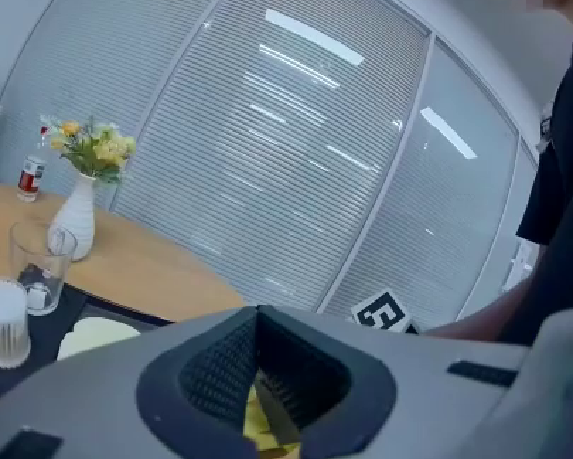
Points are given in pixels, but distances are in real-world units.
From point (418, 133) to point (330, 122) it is 0.501 m.
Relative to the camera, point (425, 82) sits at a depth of 0.919 m.
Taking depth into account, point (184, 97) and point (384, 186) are 0.988 m apart.
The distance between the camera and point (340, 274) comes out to 1.028 m.
